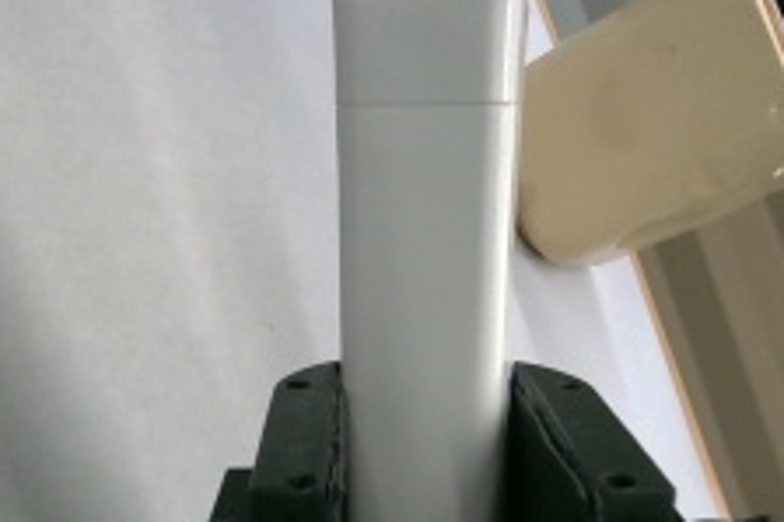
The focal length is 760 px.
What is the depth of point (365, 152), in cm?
7.9
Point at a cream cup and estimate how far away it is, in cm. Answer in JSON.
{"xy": [673, 117], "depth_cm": 26.9}
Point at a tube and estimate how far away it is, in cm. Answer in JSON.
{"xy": [418, 310], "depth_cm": 8.2}
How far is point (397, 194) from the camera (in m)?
0.080
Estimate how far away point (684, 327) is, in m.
1.396
